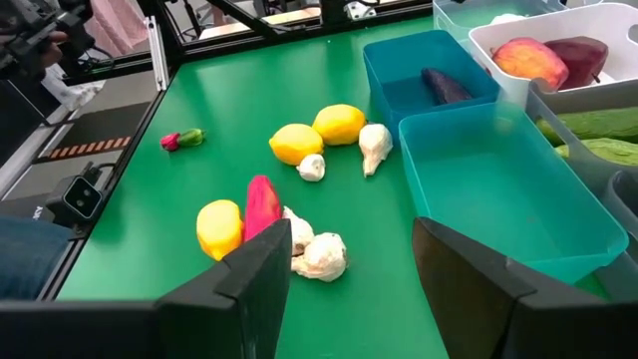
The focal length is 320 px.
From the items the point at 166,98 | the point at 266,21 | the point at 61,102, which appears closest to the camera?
the point at 166,98

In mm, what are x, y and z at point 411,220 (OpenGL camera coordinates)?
(97, -43, -338)

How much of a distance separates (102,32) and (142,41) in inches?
17.78

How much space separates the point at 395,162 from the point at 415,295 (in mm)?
170

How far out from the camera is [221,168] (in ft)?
1.485

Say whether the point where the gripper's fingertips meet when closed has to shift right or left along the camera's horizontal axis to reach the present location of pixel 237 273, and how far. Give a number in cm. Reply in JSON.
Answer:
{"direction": "left", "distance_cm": 2.8}

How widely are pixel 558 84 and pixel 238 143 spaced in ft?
1.383

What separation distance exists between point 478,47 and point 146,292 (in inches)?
18.78

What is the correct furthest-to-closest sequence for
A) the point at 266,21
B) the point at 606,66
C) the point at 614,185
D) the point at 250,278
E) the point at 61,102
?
the point at 61,102 > the point at 266,21 > the point at 606,66 > the point at 614,185 > the point at 250,278

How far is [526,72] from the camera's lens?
378mm

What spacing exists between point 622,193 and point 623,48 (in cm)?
28.8

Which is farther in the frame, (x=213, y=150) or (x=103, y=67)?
(x=103, y=67)

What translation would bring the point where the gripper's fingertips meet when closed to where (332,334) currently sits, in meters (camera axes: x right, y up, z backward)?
(0.001, -0.113, -0.165)

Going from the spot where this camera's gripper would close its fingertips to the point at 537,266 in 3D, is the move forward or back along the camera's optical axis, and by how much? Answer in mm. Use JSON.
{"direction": "forward", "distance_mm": 114}

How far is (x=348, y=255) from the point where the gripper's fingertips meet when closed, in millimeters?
223

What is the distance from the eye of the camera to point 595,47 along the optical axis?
0.393 m

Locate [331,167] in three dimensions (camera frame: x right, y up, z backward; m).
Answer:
(0.016, 0.017, -0.415)

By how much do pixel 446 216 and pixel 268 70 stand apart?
1.501 feet

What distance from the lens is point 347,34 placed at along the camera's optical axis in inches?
27.18

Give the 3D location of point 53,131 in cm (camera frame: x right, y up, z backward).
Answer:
(-207.3, 38.3, -250.4)

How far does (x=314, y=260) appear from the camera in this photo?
289mm

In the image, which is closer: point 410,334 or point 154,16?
point 410,334

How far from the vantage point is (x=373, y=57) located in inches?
19.63

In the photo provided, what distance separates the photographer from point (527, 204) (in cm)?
32.3

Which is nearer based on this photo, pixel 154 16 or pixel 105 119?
pixel 154 16

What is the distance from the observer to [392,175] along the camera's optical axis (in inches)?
15.25

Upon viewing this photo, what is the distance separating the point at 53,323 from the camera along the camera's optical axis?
1.37 inches
